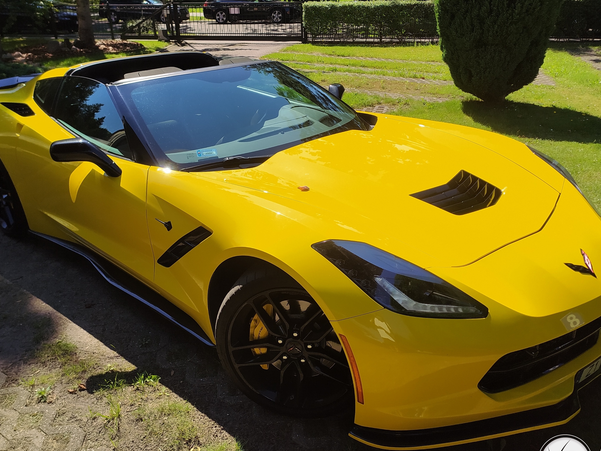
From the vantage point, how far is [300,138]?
3078 mm

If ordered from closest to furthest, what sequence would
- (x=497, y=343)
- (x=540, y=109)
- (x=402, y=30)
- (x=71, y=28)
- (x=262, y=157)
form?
(x=497, y=343)
(x=262, y=157)
(x=540, y=109)
(x=402, y=30)
(x=71, y=28)

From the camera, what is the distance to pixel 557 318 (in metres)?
1.97

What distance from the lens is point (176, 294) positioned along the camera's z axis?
270 centimetres

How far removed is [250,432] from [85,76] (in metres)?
3.02

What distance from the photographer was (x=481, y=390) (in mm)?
1939

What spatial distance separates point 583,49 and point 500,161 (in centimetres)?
1454

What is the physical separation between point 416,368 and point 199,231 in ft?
3.83

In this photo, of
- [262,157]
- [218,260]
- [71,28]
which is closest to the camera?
[218,260]

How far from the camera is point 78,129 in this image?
11.2ft

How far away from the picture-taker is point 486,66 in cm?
764

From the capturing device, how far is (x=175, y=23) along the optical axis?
19173 mm

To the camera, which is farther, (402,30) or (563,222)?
(402,30)

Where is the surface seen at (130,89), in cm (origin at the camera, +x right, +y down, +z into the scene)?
(-103, -83, 314)

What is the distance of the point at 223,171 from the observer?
2674mm

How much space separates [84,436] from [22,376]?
0.65 m

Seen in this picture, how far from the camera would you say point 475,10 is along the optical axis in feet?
24.2

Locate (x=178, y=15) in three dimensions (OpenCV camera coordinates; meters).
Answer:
(-4.55, -7.82, 19.16)

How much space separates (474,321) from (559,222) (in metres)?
0.93

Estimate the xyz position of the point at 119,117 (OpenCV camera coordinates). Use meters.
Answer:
(-1.06, -0.63, 3.04)

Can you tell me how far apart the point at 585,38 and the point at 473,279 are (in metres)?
18.0

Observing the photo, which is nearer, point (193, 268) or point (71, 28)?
point (193, 268)

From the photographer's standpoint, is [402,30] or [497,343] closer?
[497,343]
